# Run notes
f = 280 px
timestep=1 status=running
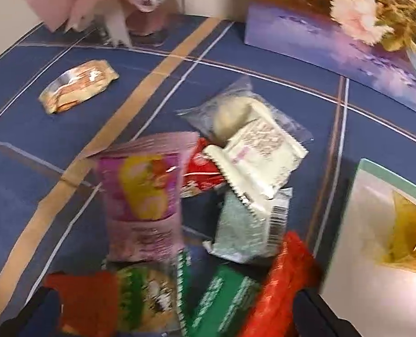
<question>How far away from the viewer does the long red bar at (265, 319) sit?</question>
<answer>5.9 inches.</answer>
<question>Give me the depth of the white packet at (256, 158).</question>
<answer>8.1 inches.</answer>
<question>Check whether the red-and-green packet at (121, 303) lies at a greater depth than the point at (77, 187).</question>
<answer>No.</answer>
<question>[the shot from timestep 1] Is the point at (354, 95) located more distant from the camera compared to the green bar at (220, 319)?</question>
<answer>Yes.</answer>
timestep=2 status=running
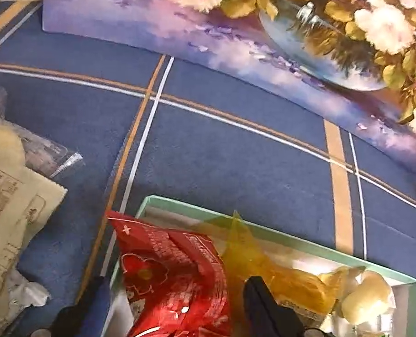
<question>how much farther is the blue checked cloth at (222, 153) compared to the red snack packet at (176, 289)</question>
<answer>4.7 inches.</answer>
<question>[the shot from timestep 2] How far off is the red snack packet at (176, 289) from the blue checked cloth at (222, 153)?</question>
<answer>5.6 inches.</answer>
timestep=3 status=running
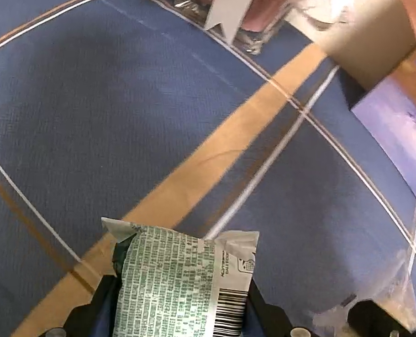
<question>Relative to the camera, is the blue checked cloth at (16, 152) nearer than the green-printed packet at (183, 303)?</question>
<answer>No.</answer>
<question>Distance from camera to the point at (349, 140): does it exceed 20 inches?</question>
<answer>No.</answer>
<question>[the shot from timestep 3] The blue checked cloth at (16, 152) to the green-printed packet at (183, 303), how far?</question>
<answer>5.5 inches.</answer>
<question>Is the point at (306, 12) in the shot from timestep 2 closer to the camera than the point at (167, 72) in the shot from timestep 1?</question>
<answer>Yes.</answer>
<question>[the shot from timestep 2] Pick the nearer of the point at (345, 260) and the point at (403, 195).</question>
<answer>The point at (345, 260).</answer>
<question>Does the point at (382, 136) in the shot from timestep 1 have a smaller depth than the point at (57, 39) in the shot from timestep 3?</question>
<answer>No.</answer>
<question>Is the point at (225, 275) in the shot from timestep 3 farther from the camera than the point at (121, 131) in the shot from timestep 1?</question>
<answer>No.</answer>
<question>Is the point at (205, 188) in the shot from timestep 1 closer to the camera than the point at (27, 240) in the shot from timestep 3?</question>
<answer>No.</answer>
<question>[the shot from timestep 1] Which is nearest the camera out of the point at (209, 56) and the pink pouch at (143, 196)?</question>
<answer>The pink pouch at (143, 196).</answer>
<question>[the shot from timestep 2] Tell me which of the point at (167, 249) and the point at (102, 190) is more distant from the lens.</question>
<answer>The point at (102, 190).</answer>
